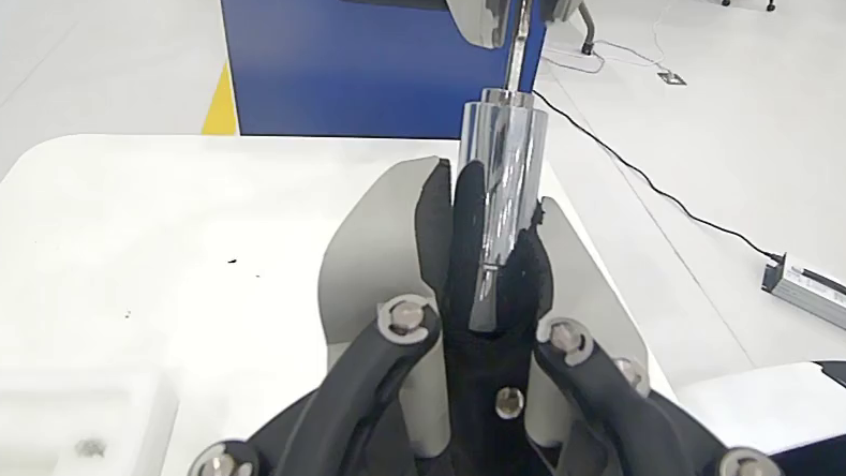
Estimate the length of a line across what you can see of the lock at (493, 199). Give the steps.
True span ≈ 5.6 cm
Endpoints: (478, 330), (507, 90)
Span in the image = √((507 - 478)² + (330 - 90)²) = 242 px
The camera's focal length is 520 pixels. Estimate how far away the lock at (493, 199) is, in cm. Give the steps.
Depth = focal length · true span / span in the image = 520 · 5.6 / 242 = 12.0 cm
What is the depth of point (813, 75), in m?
2.99
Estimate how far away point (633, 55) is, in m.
2.78
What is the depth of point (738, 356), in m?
1.31
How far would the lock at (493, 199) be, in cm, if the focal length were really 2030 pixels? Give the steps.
Depth = focal length · true span / span in the image = 2030 · 5.6 / 242 = 47.0 cm
